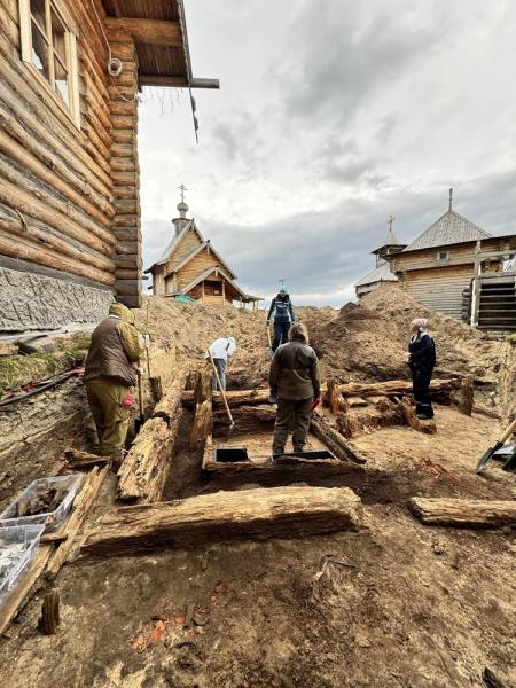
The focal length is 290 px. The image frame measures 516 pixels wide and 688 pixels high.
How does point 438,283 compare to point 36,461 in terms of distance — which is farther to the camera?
point 438,283

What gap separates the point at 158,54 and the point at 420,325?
8.80 meters

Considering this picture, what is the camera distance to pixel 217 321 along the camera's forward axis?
1719 centimetres

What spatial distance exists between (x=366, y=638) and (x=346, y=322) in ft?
38.6

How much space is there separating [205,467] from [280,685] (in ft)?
8.84

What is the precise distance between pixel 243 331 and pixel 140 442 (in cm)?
1373

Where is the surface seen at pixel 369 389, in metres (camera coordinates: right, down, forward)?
(2.90, 1.17, 7.49)

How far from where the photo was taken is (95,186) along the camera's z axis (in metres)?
5.70

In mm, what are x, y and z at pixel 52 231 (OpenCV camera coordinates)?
(-3182, -1746, 4465)

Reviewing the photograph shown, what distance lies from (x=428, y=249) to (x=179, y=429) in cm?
2582

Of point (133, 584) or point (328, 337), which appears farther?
point (328, 337)

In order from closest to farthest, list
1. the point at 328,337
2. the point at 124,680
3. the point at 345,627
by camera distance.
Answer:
the point at 124,680 < the point at 345,627 < the point at 328,337

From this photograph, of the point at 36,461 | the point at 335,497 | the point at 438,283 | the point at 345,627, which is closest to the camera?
the point at 345,627

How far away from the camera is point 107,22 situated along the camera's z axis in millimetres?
6051

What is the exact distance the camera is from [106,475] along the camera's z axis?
312 cm

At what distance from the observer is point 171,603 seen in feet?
6.07

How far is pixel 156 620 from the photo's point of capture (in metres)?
1.75

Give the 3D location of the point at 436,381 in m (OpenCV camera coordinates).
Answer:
(4.74, 0.99, 7.68)

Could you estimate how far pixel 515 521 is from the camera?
2713 mm

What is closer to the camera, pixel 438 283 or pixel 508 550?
pixel 508 550

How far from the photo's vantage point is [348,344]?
10938 millimetres

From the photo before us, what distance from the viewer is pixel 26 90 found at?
12.8 ft

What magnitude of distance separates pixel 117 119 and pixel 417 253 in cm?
2478
